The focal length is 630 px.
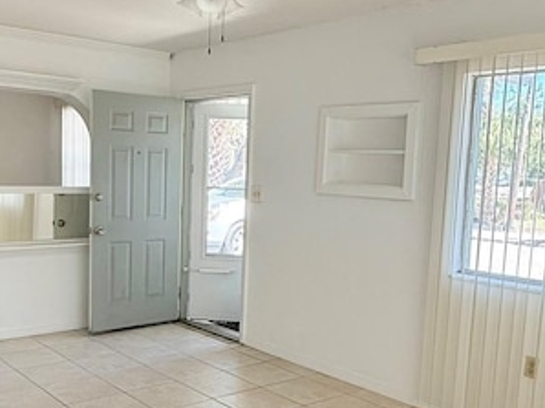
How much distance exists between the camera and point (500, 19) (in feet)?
11.6

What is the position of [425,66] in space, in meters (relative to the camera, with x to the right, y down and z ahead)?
(0.89, -0.80, 3.84)

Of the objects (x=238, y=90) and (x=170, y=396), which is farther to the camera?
(x=238, y=90)

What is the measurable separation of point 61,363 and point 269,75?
8.57 ft

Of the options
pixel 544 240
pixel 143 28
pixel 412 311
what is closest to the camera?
pixel 544 240

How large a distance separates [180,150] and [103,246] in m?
1.10

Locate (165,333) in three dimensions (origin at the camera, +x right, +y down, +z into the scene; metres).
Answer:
(-0.92, 1.12, 5.27)

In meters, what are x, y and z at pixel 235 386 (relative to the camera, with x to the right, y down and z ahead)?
(-0.25, 1.21, 4.06)

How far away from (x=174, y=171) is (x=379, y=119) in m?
2.09

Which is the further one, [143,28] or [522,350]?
[143,28]

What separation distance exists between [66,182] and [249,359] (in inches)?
138

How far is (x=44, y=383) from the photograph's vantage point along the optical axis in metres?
3.91

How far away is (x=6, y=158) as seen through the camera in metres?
7.28

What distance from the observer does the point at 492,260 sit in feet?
11.6

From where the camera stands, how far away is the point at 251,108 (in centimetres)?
491

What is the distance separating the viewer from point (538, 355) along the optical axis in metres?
3.33

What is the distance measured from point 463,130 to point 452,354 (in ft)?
4.22

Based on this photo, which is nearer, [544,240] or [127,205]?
[544,240]

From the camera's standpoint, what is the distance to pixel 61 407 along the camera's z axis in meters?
3.54

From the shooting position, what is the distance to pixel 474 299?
360 centimetres

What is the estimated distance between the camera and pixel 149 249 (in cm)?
542

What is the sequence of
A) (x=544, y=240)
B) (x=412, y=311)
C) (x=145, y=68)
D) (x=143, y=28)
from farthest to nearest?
(x=145, y=68), (x=143, y=28), (x=412, y=311), (x=544, y=240)

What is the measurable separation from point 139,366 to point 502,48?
3042 millimetres
